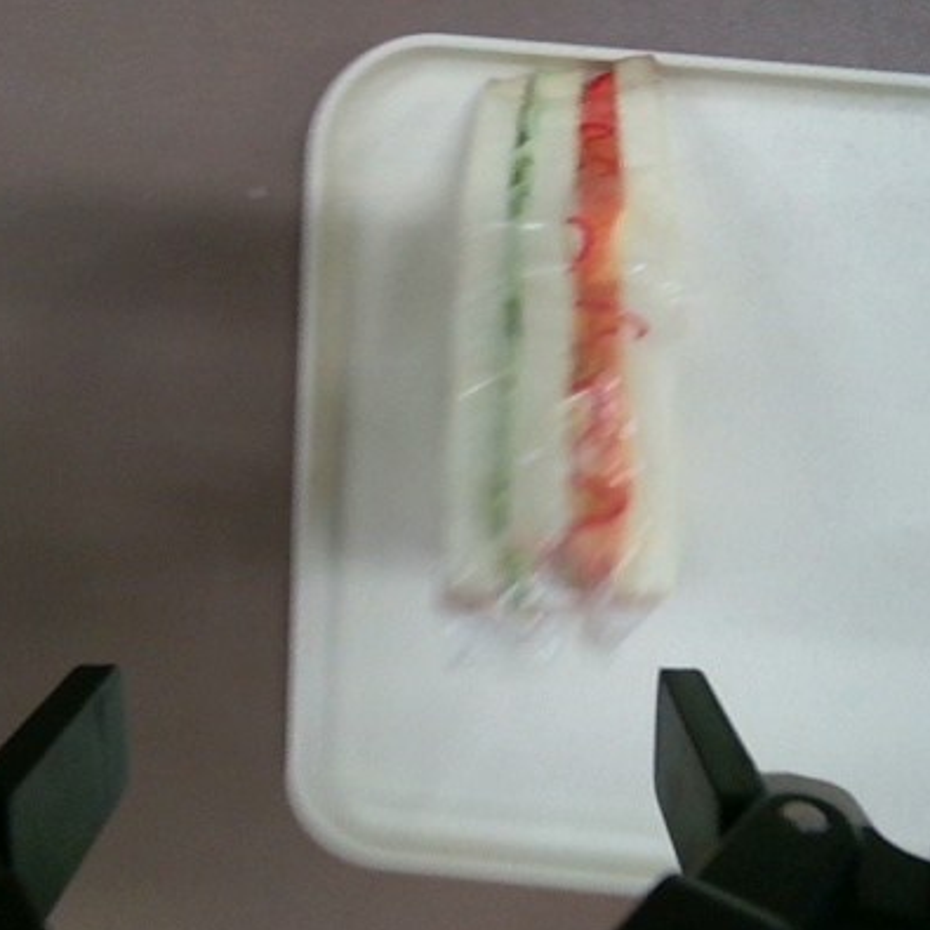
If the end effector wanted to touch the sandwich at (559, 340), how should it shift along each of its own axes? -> 3.6 centimetres to the right / 5.3 centimetres up / 7.1 centimetres forward
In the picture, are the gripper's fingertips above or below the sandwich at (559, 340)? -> below
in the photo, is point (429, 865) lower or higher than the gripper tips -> lower
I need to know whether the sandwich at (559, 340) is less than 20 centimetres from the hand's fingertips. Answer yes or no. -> yes
